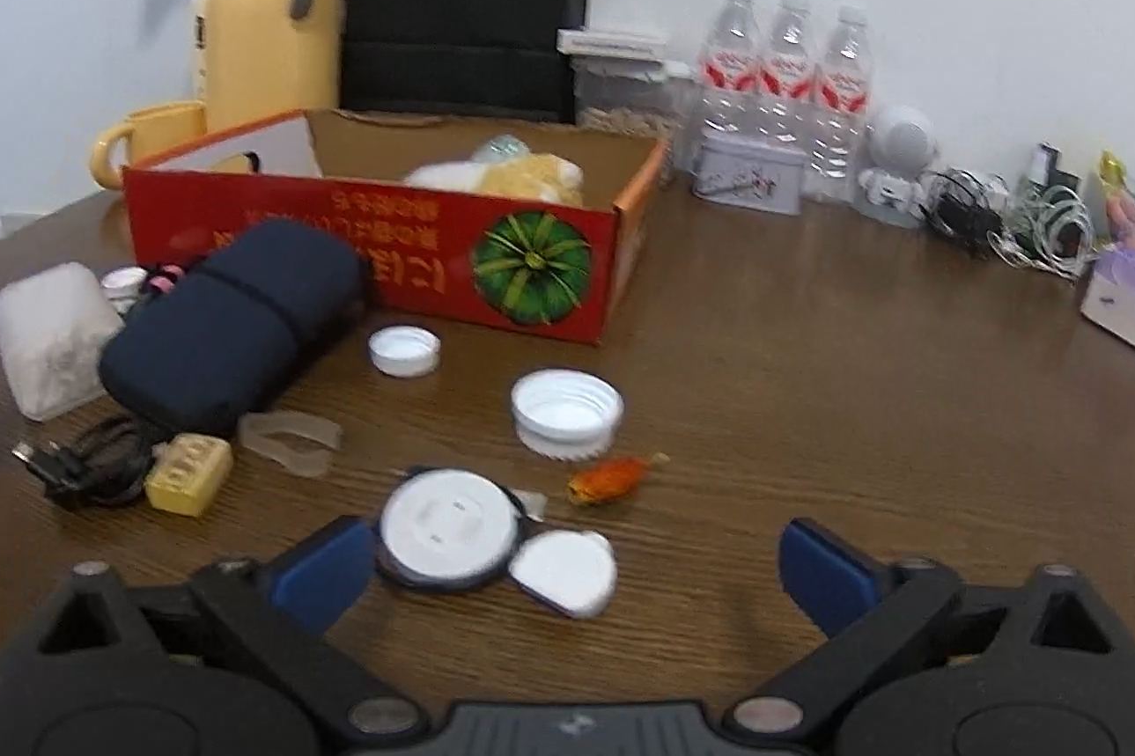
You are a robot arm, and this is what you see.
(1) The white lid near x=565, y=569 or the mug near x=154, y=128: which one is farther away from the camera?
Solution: Probably the mug.
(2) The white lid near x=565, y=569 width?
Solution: I'd say 3.0 cm.
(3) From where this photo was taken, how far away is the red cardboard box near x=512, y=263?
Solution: Roughly 31.2 cm from the viewpoint.
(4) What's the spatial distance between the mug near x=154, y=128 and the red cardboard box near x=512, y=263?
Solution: Just about 47.5 cm.
